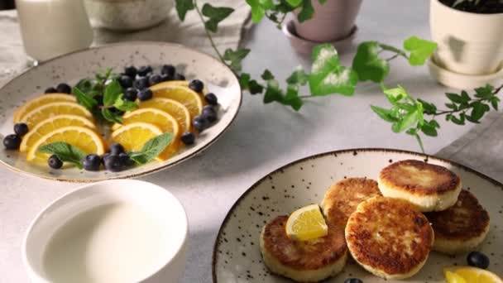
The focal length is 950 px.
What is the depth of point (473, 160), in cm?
89.9
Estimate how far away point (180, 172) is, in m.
0.916
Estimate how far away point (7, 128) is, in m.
0.961
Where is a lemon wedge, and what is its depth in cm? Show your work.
Position in the image: (306, 223)
Endpoints: (285, 228), (324, 219)
Size in pixels = √((324 - 285)² + (228 - 219)²) = 40 px
Physical size ≈ 3.2 cm
Depth = focal length × physical size / size in pixels = 950 × 3.2 / 40 = 76.0 cm
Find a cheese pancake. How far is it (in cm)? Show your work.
Position in the image: (389, 237)
Endpoints: (350, 217), (427, 257)
Size in pixels = √((427 - 350)² + (257 - 217)²) = 87 px
Physical size ≈ 6.9 cm
Depth = focal length × physical size / size in pixels = 950 × 6.9 / 87 = 75.3 cm
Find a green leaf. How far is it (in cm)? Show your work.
Position in the image: (330, 73)
Endpoints: (313, 49), (345, 94)
Size in pixels = √((345 - 313)² + (94 - 49)²) = 55 px
Physical size ≈ 5.8 cm
Depth = focal length × physical size / size in pixels = 950 × 5.8 / 55 = 100.2 cm
